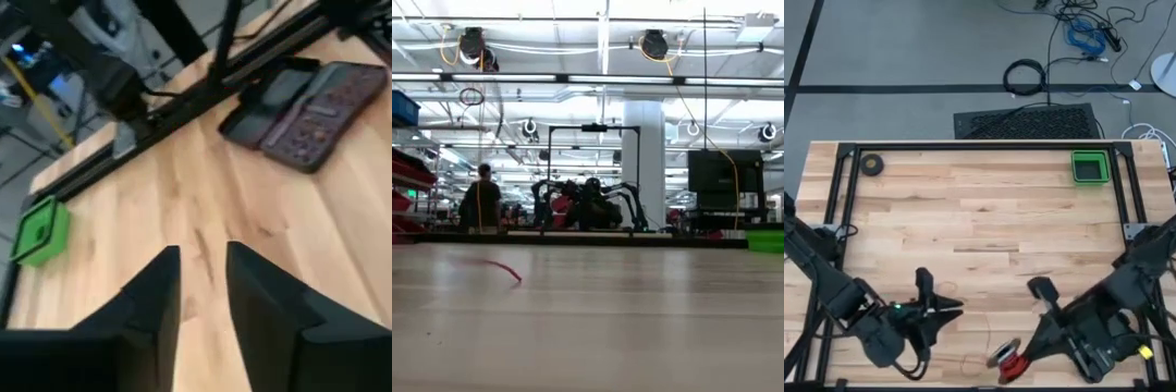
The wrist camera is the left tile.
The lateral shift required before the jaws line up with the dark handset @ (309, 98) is 16.8cm right.
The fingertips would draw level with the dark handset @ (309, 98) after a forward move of 39.1cm.
